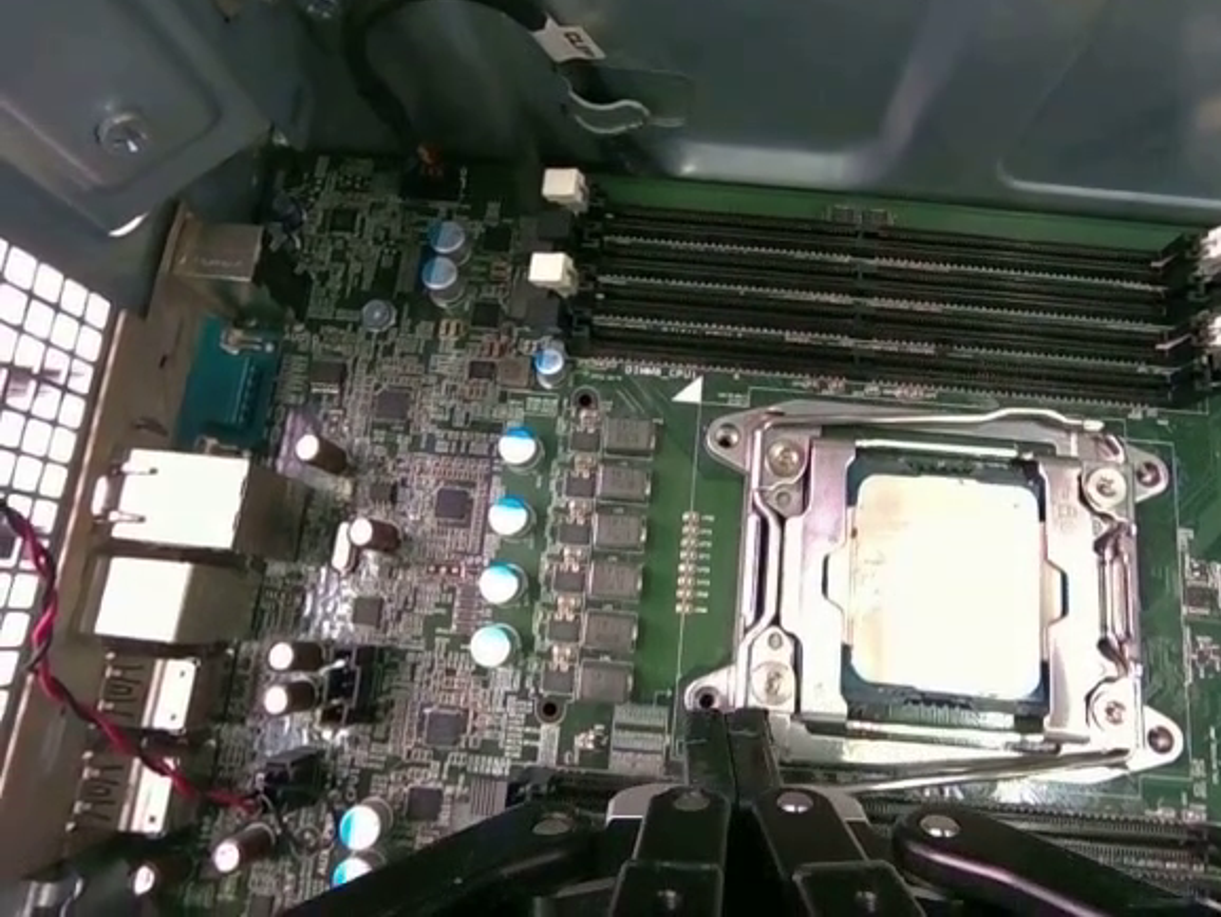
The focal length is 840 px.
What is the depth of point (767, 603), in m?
0.175
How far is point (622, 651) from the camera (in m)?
0.173
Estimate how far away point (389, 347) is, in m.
0.192
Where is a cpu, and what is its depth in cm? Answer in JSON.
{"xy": [941, 592], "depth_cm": 17.2}
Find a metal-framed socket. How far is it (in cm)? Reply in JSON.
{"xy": [769, 537], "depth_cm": 17.8}
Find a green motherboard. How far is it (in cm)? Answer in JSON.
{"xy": [423, 434], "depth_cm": 18.7}
